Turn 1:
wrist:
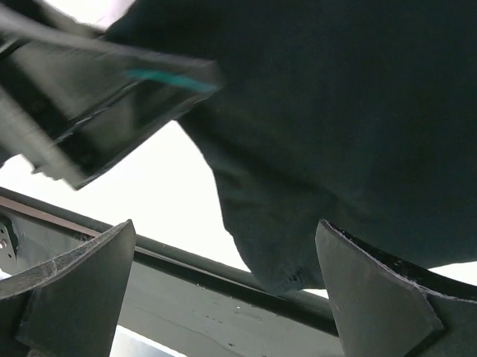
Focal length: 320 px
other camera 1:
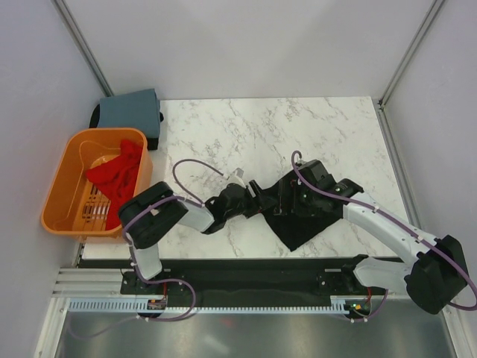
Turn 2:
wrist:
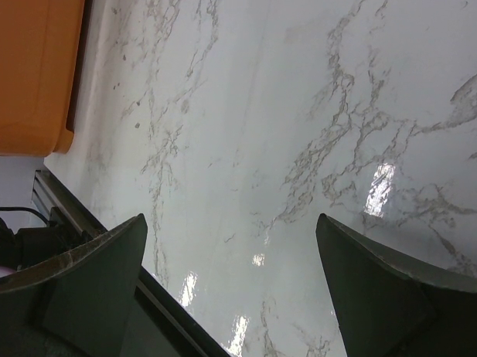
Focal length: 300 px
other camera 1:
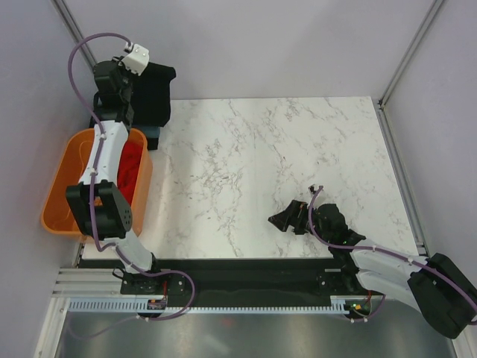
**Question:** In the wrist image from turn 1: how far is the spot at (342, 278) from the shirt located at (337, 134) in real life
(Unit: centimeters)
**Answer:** 10.0

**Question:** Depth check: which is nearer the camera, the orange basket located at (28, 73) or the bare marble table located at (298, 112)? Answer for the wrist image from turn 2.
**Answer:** bare marble table

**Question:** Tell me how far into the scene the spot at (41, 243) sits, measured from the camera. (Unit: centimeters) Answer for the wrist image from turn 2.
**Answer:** 43.1

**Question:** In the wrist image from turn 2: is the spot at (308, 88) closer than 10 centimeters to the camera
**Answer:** no

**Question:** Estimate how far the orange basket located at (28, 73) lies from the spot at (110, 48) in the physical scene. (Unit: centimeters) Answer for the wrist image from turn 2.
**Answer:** 13.6

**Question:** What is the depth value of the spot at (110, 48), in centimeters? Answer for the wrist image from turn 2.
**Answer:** 41.6

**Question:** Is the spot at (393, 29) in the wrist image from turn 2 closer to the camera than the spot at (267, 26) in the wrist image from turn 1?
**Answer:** yes

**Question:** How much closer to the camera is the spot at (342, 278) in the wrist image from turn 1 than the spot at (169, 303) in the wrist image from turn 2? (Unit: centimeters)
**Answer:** 15.9

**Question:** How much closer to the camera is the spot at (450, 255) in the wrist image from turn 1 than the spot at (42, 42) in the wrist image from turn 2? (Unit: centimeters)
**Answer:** 24.5

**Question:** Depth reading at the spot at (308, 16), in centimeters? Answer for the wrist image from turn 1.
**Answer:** 17.4

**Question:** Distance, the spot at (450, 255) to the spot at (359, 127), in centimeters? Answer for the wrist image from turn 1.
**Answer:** 9.9

